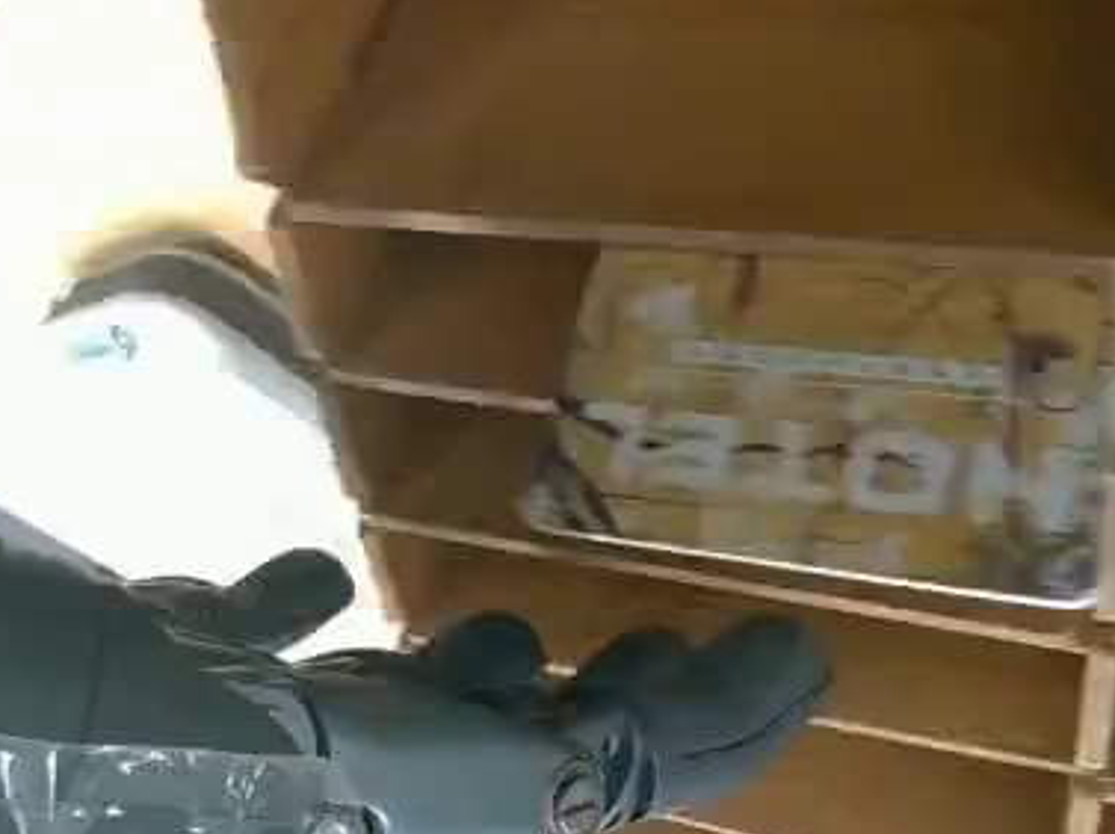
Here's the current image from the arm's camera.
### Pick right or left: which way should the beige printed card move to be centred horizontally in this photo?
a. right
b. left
b.

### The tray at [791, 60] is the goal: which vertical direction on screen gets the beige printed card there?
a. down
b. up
b.

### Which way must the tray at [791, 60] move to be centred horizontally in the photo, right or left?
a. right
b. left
b.

